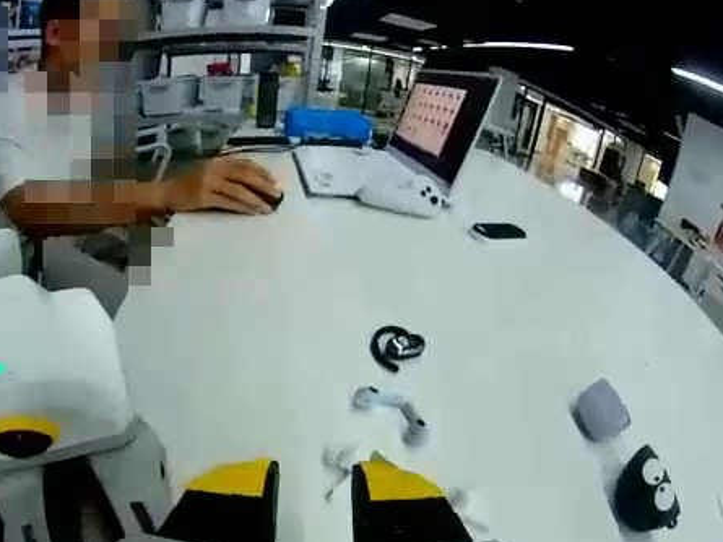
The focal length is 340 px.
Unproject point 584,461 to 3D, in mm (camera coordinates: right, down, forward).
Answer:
(178, 139, 193)

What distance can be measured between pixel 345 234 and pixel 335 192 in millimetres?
127

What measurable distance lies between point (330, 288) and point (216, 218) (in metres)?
0.20

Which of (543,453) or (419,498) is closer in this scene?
(419,498)

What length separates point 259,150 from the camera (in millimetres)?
760

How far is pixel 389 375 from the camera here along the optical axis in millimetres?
242

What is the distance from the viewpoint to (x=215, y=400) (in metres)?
0.19

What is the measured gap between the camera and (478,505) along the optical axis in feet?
0.53

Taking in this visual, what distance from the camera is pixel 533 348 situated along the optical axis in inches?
11.84

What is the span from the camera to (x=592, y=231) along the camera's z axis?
2.483ft

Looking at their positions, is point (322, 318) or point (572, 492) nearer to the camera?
point (572, 492)

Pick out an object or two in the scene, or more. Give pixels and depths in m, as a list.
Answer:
- white table (301,296): 0.305 m

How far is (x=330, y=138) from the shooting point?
87.1 cm

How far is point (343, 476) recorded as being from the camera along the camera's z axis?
168 mm

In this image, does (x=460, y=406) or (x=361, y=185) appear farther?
(x=361, y=185)

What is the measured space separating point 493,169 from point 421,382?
1046 millimetres

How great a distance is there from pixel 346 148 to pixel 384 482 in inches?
32.08

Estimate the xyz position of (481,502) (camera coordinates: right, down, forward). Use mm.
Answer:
(77, 135, 162)
